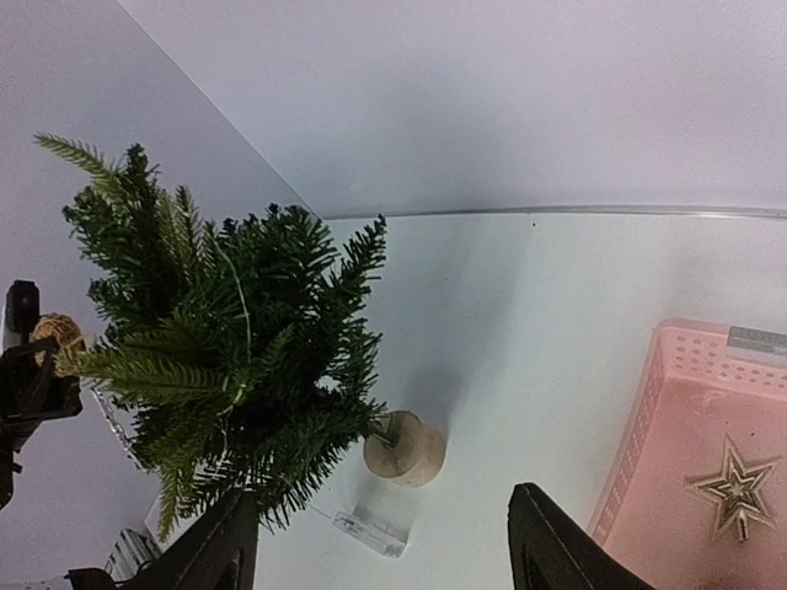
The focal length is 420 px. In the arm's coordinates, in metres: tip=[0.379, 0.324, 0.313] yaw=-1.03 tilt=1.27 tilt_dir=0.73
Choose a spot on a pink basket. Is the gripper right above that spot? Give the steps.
Pink basket: pixel (703, 396)
Spot straight below the gripper: (572, 566)
Gap right in the picture ≈ 0.158 m
Gap up in the picture ≈ 0.112 m
Picture right, in the arm's axes = (cos(yaw), sin(yaw)) = (cos(-1.03), sin(-1.03)) = (0.515, -0.857)
Picture up, in the arm's axes = (-sin(yaw), cos(yaw)) = (0.857, 0.515)
Move = gap right × picture right + gap up × picture up = 0.158 × (0.515, -0.857) + 0.112 × (0.857, 0.515) = (0.177, -0.078) m
Target = tip + move = (0.379, 0.324) + (0.177, -0.078) = (0.556, 0.246) m
Length of the move = √(0.177² + (-0.078)²) = 0.193 m
Lined up (within 0.02 m)? 0.193 ≥ 0.02, so no
